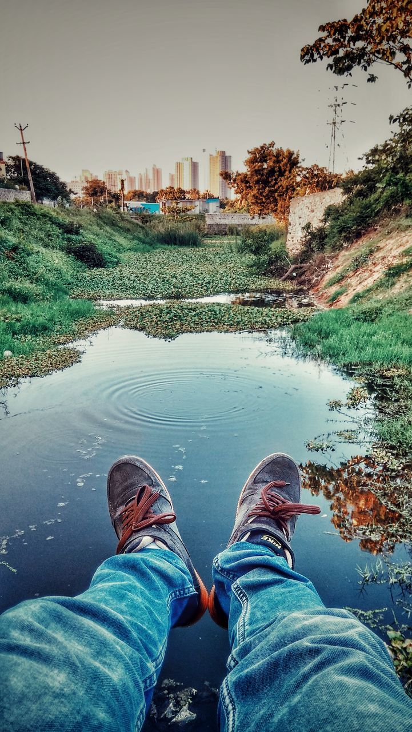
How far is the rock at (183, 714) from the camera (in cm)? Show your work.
Opposite edges: (188, 704), (171, 722)
True span ≈ 6.8 cm
Span in the image = √((188 - 171)² + (722 - 704)²) = 25 px
Focal length ≈ 450 px
Depth = focal length · true span / span in the image = 450 · 6.8 / 25 = 122.4 cm
